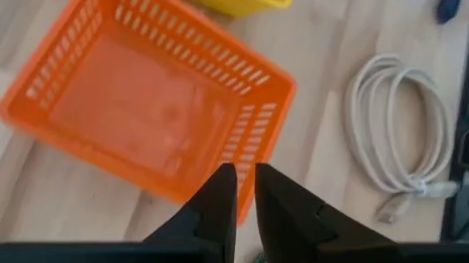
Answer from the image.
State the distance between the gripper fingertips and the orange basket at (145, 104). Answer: 15.3 cm
